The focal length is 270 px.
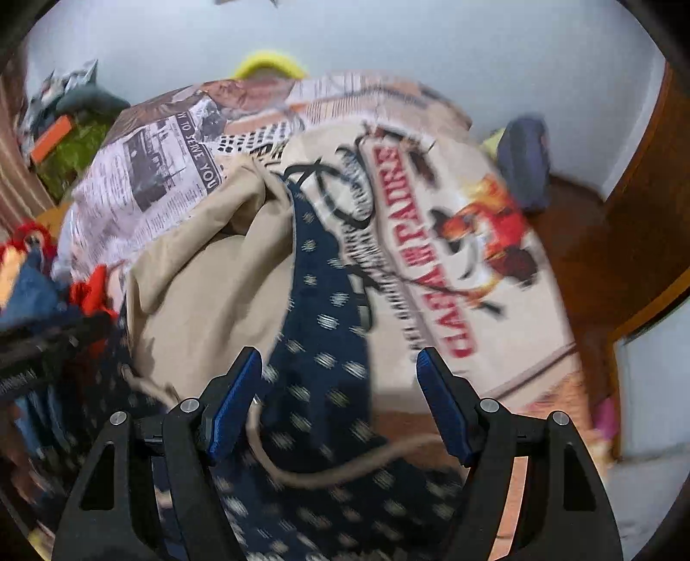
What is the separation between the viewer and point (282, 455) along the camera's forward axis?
0.415 feet

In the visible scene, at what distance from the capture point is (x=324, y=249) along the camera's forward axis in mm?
201

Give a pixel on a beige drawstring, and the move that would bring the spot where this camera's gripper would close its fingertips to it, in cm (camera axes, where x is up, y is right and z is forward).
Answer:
[345,470], offset (-6.4, 0.4, -1.0)

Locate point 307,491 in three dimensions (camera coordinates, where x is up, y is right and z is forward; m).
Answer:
(-0.115, -0.016, 0.115)

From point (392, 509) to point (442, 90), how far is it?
133.1cm

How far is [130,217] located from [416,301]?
42.5cm

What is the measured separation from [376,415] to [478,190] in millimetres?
300

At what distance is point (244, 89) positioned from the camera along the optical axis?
38.0cm

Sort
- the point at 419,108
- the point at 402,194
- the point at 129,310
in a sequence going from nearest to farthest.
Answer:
the point at 129,310 < the point at 402,194 < the point at 419,108

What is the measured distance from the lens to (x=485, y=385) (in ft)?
0.636

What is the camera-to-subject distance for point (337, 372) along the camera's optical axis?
15.3 cm

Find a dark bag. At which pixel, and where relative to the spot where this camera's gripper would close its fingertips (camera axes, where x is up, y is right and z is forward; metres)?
(526, 164), offset (0.567, 0.828, 0.722)

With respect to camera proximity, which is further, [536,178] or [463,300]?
[536,178]

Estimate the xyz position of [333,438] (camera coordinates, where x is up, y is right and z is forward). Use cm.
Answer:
(-8.5, -0.2, 13.1)

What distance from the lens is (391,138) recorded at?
0.964 feet

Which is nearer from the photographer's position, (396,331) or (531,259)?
(396,331)

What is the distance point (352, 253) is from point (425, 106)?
1.079ft

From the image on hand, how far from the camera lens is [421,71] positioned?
0.821m

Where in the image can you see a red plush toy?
[26, 241]

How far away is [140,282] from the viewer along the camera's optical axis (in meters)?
0.199
